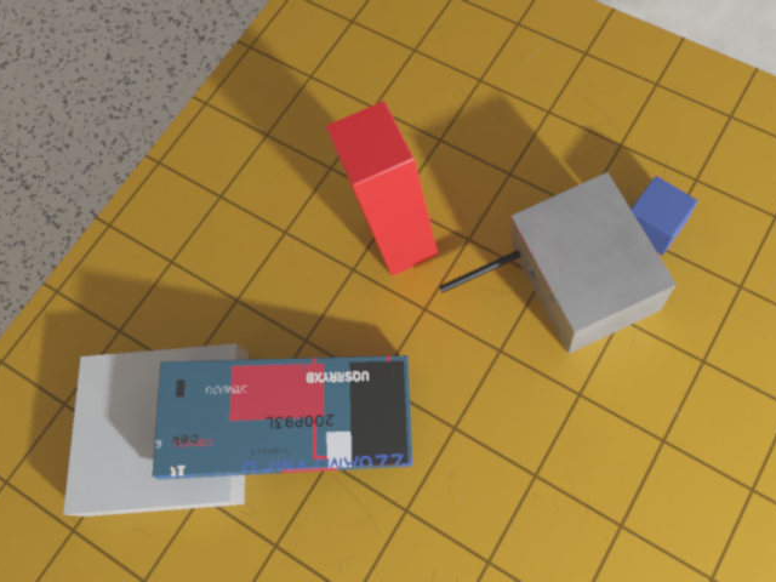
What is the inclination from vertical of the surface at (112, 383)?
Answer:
90 degrees
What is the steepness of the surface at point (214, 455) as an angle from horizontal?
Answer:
13 degrees
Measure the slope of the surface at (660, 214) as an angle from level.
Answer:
0 degrees
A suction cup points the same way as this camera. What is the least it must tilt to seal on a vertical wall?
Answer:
68 degrees
